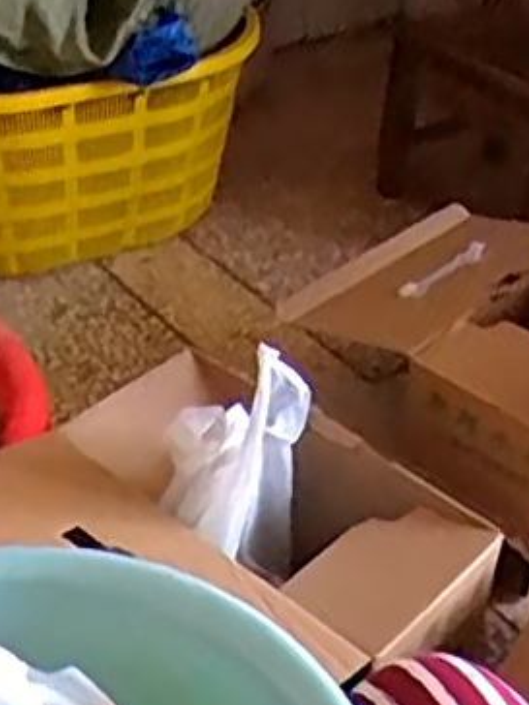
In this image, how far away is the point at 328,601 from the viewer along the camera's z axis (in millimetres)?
1108

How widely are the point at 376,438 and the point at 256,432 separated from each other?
677 mm

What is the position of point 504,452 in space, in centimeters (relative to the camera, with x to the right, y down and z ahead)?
(24.8, 10.3, 119.1)

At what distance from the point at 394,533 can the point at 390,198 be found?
115.4 cm

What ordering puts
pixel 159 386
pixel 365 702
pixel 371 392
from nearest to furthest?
1. pixel 365 702
2. pixel 159 386
3. pixel 371 392

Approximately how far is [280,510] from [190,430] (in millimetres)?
167

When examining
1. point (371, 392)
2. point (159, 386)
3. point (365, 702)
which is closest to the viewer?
point (365, 702)

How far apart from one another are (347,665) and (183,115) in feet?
3.375

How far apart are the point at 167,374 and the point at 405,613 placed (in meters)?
0.327

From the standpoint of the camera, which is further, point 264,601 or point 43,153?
point 43,153

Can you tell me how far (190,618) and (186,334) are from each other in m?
1.085

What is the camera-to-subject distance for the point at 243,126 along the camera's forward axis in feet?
6.773

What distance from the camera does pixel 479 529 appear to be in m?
1.026

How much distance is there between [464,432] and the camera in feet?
3.980

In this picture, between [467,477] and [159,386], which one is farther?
[467,477]

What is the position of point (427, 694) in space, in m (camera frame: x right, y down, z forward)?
(0.078, 0.165, 0.561)

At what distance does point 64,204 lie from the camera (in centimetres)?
168.2

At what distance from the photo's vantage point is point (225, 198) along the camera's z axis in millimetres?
1996

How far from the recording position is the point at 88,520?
950mm

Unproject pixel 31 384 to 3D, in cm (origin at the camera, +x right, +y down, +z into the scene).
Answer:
(-24.6, 3.4, 119.3)

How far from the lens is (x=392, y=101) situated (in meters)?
1.937

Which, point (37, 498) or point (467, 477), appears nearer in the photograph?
point (37, 498)

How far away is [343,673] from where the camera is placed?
2.894ft
